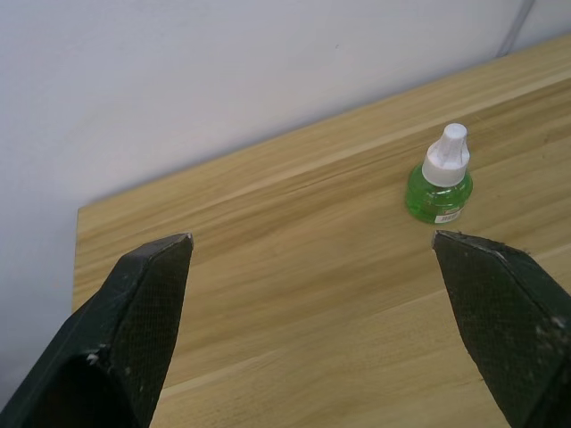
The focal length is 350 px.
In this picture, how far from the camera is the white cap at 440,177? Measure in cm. 24.4 cm
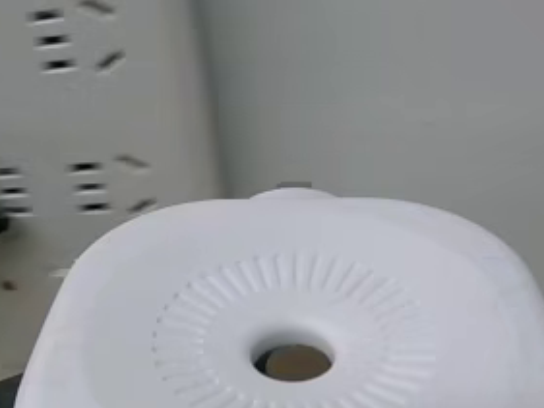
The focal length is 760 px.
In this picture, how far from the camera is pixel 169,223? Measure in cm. 9.6 cm
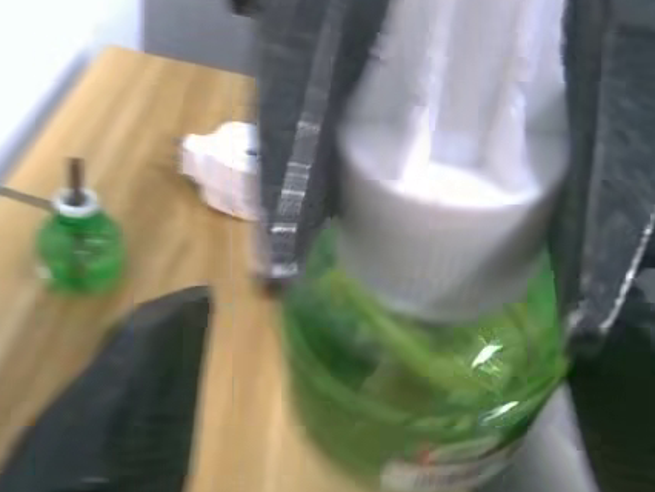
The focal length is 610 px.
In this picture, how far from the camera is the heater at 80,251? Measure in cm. 31.9 cm
